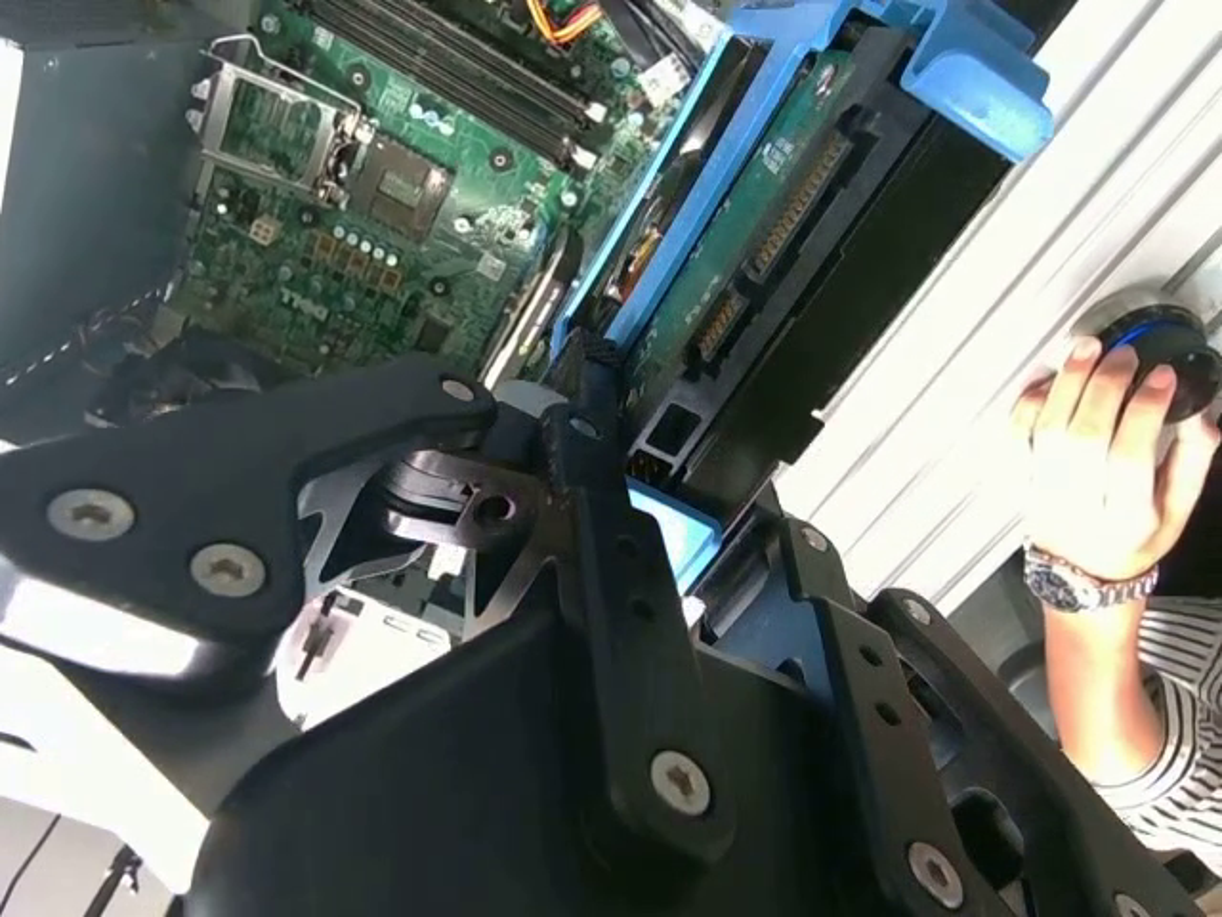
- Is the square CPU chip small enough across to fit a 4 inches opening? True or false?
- True.
